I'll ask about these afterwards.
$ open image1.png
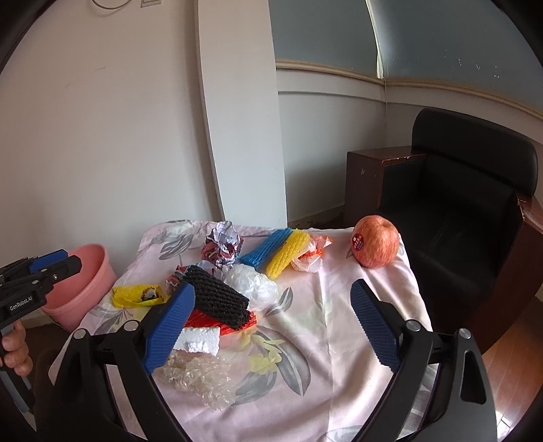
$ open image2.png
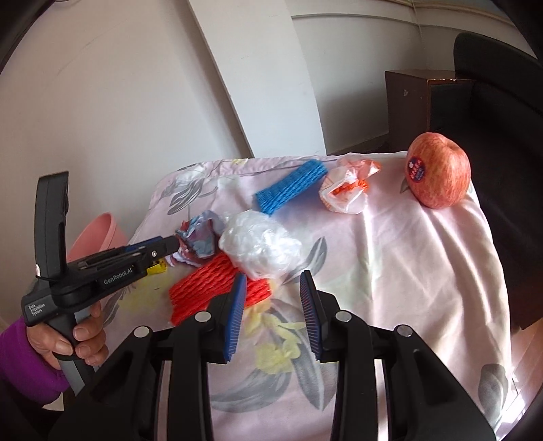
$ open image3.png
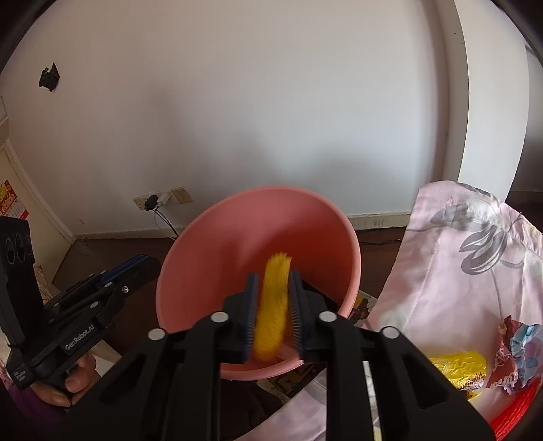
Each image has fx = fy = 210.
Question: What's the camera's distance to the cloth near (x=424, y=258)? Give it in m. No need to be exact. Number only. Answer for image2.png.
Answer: 0.15

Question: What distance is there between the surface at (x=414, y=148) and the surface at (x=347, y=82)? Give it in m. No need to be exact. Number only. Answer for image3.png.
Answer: 0.28

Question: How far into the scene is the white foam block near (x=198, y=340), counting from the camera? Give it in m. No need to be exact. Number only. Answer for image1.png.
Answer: 0.19

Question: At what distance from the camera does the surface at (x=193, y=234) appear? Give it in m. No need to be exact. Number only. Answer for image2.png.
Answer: 0.24

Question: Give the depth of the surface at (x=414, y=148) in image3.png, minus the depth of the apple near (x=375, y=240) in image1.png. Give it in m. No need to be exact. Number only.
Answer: 0.22

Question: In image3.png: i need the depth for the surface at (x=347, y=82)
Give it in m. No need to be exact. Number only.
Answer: 0.42

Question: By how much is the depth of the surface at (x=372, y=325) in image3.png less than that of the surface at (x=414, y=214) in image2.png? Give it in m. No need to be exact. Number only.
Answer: 0.04

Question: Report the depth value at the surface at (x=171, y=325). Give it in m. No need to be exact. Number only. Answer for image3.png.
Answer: 0.18

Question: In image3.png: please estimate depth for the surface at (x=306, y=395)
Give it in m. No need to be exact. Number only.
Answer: 0.12

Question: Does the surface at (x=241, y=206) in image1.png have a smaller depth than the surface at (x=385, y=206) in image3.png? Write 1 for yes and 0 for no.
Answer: 0

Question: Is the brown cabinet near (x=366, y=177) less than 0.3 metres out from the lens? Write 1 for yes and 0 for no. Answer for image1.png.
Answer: 0

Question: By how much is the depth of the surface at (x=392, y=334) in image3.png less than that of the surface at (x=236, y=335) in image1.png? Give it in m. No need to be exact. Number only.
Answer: 0.17

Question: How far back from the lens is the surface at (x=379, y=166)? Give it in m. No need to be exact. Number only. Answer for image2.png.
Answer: 0.20

